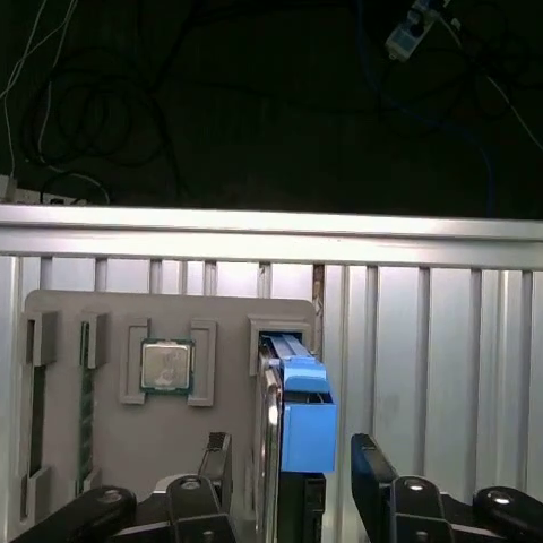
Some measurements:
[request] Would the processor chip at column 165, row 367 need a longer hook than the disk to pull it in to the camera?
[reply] Yes
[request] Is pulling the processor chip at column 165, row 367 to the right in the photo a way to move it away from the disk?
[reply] No
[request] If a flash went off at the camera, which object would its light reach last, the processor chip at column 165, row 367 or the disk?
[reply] The processor chip
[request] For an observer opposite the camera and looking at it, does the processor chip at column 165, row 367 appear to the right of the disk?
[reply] Yes
